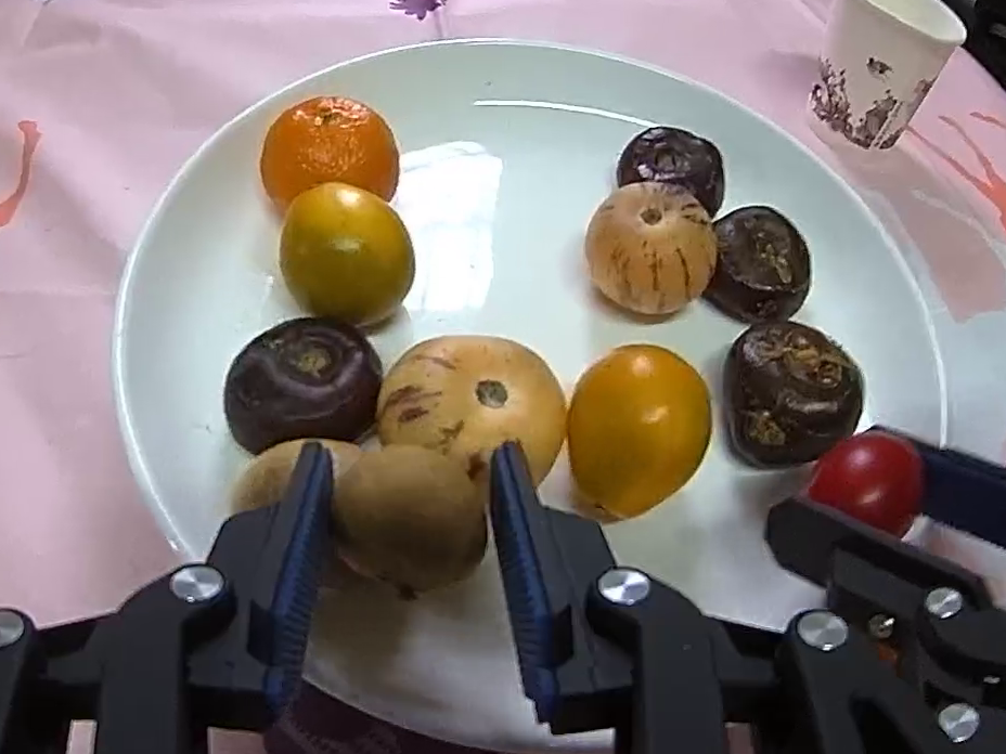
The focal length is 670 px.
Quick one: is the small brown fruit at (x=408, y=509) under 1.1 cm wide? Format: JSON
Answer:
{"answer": false}
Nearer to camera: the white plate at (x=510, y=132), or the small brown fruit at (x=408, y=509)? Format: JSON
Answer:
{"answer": "small brown fruit"}
